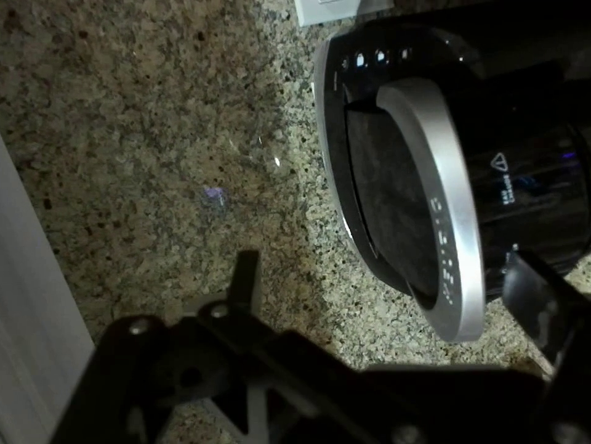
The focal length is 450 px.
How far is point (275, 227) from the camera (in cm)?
53.3
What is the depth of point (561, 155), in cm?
20.3
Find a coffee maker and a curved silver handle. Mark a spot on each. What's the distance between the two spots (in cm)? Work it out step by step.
Coffee maker: pixel (503, 106), depth ~ 21.7 cm
Curved silver handle: pixel (410, 99), depth ~ 19.8 cm
Gap across the image ~ 4.9 cm
Depth gap = 21.7 - 19.8 = 1.9 cm
Total distance = sqrt(gap across the image**2 + depth gap**2) = sqrt(4.9**2 + 1.9**2) = 5.3 cm
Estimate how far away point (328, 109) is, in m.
0.34
